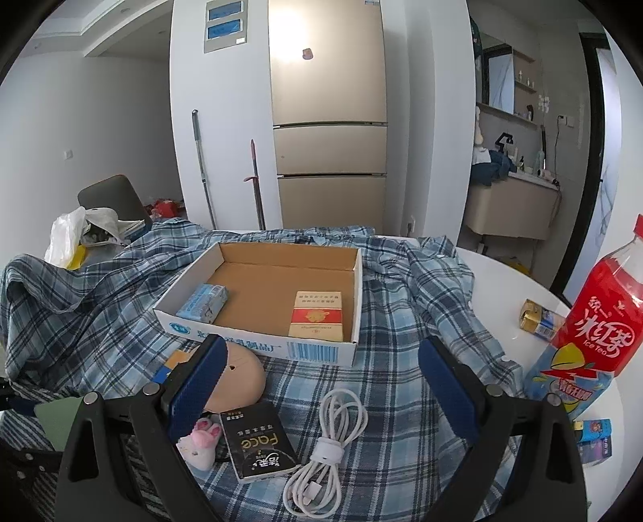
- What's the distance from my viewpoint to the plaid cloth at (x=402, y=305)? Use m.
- approx. 0.299 metres
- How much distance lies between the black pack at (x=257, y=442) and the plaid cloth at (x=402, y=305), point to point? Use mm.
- approx. 229 millimetres
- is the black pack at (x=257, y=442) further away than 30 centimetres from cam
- no
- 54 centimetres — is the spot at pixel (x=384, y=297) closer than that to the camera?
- yes
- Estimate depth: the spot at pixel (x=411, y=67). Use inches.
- approx. 43.0 inches
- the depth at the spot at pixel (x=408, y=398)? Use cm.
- approx. 19.7 centimetres
